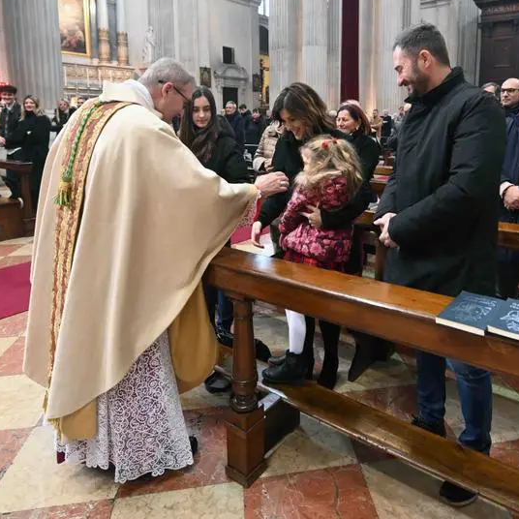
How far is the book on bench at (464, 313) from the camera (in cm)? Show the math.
Edge pixels: (436, 316), (487, 331)
Actual size: about 14.5 cm
Apparent size = sqrt((487 - 436)^2 + (331 - 316)^2) = 53 px
Focal length: about 500 px
Distance = focal length * actual size / apparent size = 500 * 14.5 / 53 = 136.8 cm
